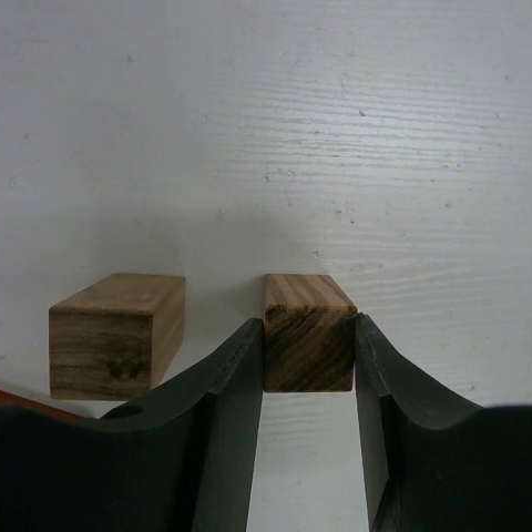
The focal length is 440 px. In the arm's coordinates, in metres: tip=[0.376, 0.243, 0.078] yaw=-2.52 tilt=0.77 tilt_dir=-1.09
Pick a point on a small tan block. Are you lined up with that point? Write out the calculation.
Small tan block: at (309, 315)
Going straight down, the gripper lands at: (310, 325)
Error right in the image ≈ -0.001 m
Error up in the image ≈ 0.006 m
Image right, in the arm's axes = (cos(yaw), sin(yaw)) = (cos(-2.52), sin(-2.52)) = (-0.813, -0.582)
Image up, in the arm's axes = (-sin(yaw), cos(yaw)) = (0.582, -0.813)
Move = error right × image right + error up × image up = -0.001 × (-0.813, -0.582) + 0.006 × (0.582, -0.813) = (0.004, -0.004) m
Target = tip + move = (0.376, 0.243) + (0.004, -0.004) = (0.380, 0.239) m
Distance to move = √(0.004² + (-0.004)²) = 0.006 m
Lined up (within 0.02 m)? 0.006 < 0.02, so yes
